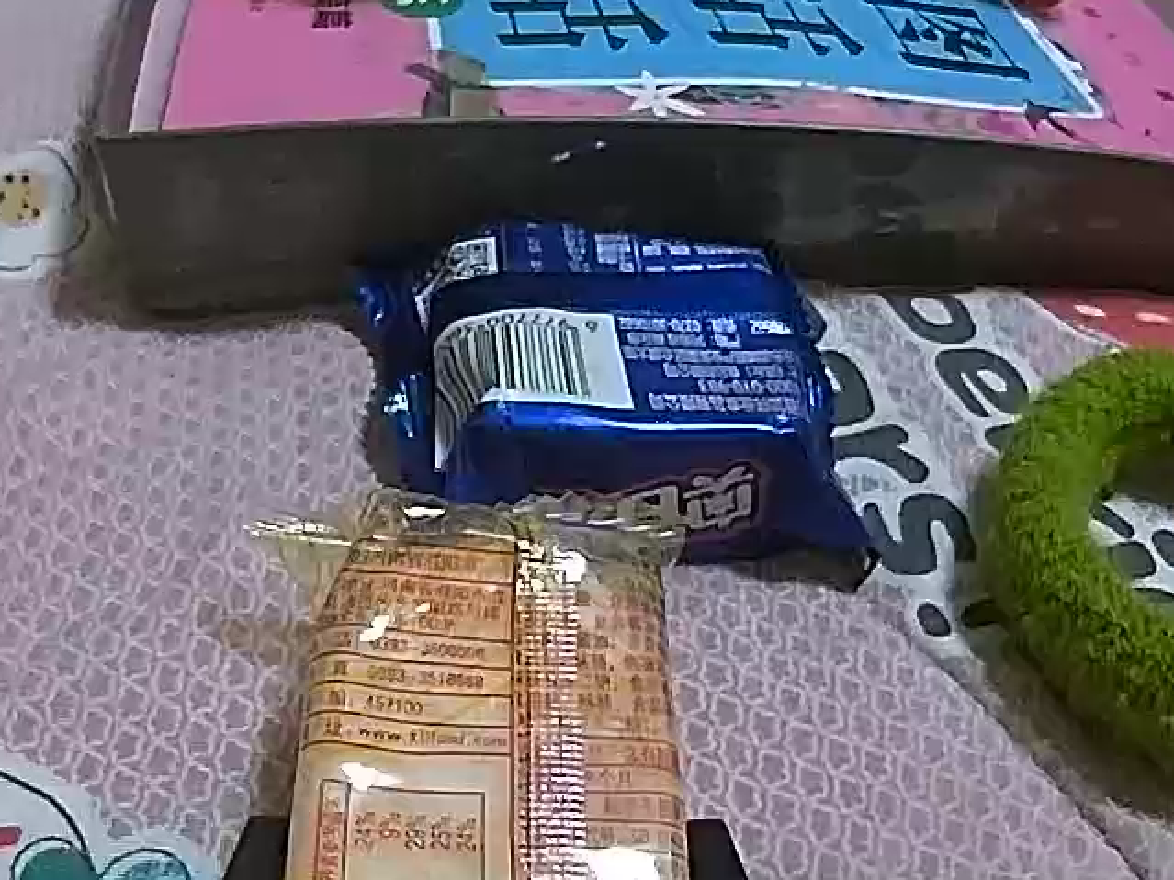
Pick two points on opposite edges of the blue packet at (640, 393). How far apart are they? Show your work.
Real size: about 7.0 cm
Edges: (377, 364), (828, 415)
Size in the image = sqrt((828 - 377)^2 + (415 - 364)^2) = 454 px
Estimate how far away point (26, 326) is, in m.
0.177
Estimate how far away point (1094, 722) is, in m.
0.136
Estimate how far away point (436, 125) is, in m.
0.170
